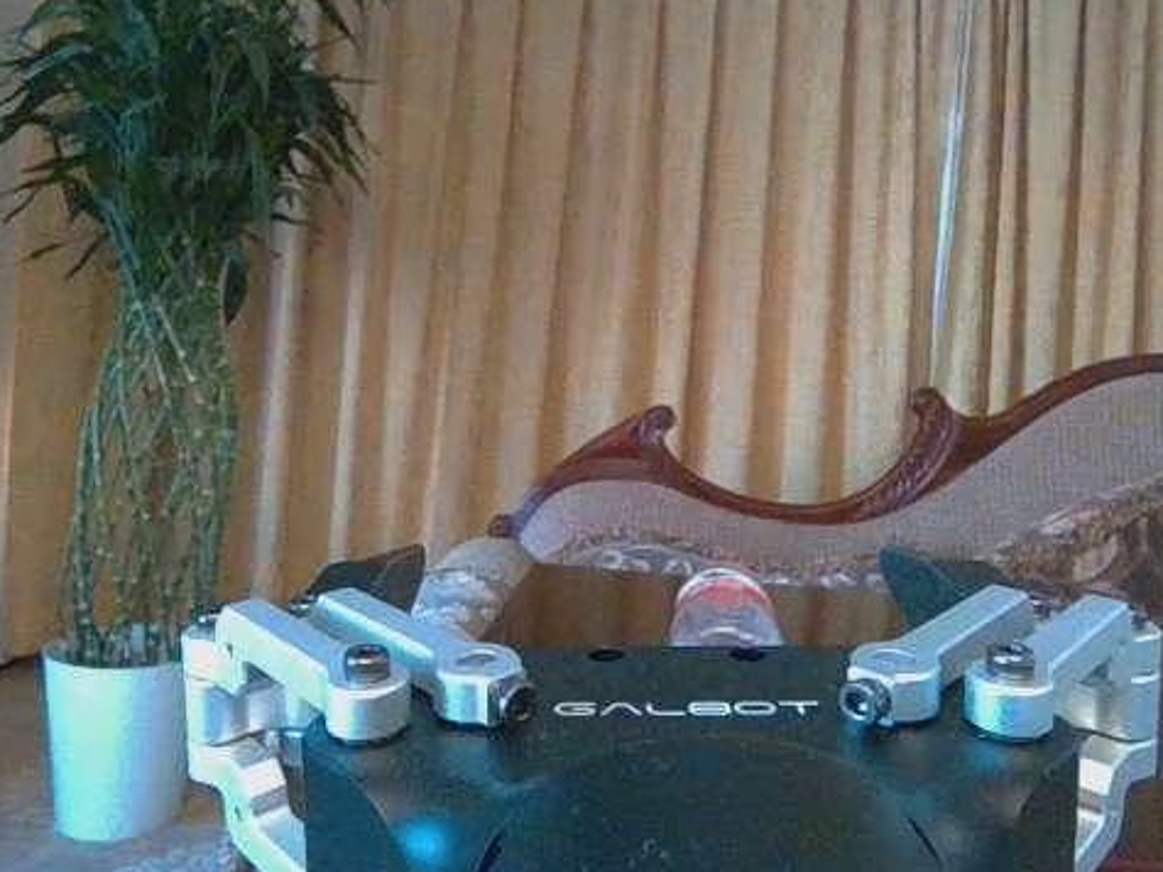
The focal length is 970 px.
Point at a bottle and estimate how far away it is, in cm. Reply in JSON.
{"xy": [718, 608], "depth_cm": 56.9}
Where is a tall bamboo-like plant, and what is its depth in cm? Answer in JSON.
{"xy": [165, 72], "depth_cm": 180.8}
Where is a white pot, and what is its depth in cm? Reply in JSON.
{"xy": [116, 718], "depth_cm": 182.7}
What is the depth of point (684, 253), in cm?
255.3
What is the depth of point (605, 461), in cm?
202.7
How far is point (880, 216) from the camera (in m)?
2.524
